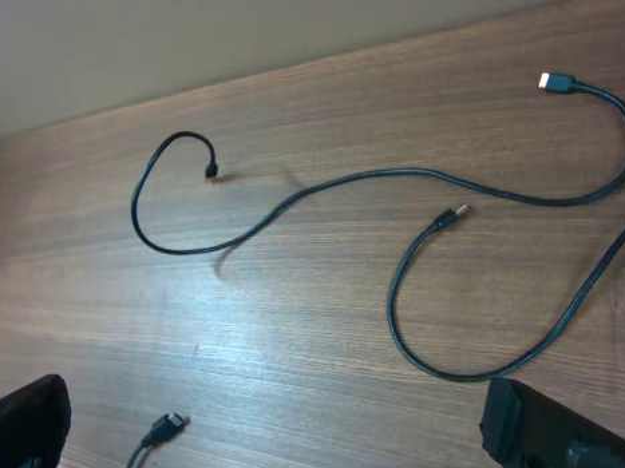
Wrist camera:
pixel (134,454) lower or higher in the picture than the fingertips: Lower.
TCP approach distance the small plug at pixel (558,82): 13.9 in.
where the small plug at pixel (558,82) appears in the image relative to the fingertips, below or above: Above.
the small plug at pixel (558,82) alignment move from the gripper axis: Right: 9.9 in, up: 1.5 in.
